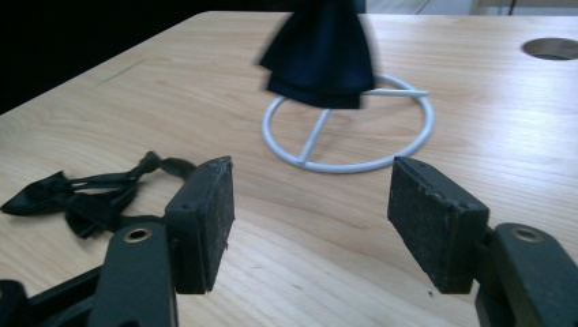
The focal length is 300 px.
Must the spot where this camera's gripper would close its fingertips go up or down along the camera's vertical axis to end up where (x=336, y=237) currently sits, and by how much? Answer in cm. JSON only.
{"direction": "down", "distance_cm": 3.5}

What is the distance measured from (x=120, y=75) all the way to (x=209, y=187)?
40.8 centimetres

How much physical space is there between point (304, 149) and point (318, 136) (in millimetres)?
29

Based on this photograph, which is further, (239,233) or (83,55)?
(83,55)

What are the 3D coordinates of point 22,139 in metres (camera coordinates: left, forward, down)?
(0.286, 0.316, -0.025)

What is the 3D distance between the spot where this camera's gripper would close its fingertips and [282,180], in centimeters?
9.4

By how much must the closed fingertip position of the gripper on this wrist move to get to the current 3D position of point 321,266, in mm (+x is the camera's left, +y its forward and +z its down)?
(-8, 44, 48)

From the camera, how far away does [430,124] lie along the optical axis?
21.6 centimetres

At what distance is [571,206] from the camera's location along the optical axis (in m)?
0.158

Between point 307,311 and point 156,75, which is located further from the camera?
point 156,75

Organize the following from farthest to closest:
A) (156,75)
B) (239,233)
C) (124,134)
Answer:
(156,75) > (124,134) > (239,233)

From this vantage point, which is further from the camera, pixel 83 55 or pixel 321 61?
pixel 83 55

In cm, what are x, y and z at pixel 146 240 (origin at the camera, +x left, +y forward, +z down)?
(3.1, 6.4, 1.7)

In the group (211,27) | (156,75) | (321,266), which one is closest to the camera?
(321,266)

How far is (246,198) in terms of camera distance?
19.9cm

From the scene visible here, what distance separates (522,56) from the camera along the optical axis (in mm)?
270

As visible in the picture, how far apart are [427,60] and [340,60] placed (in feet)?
0.673

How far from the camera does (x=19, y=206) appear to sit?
0.707ft

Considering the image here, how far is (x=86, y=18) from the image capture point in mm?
766

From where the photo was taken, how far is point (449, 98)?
0.242 metres

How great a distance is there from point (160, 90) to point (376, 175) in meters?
0.272

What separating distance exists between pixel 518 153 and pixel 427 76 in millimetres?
111

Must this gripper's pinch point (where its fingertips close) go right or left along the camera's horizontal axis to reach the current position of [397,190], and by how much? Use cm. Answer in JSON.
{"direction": "right", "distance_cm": 2.7}

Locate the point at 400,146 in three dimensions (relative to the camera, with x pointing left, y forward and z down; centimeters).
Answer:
(-7.9, 21.0, -1.2)

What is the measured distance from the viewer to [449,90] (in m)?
0.250

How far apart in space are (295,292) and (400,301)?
0.050 metres

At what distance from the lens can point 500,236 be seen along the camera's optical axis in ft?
0.209
